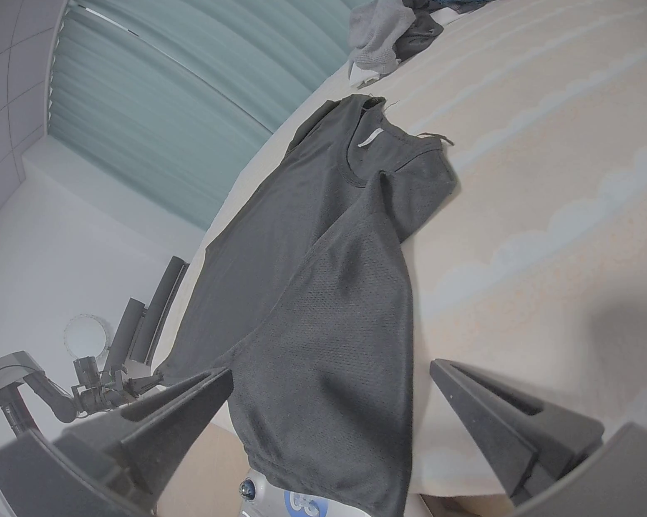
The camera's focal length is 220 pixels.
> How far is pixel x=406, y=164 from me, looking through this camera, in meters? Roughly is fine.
Its depth is about 0.15 m.
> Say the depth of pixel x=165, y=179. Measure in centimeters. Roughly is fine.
Roughly 187 cm from the viewpoint.
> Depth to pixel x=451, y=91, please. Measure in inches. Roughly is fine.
Roughly 6 in from the viewpoint.
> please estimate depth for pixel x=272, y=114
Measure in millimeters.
Maybe 1407 mm.
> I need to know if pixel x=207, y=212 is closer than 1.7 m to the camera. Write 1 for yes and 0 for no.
0
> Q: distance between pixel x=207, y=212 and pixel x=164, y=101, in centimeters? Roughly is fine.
My estimate is 127 cm.
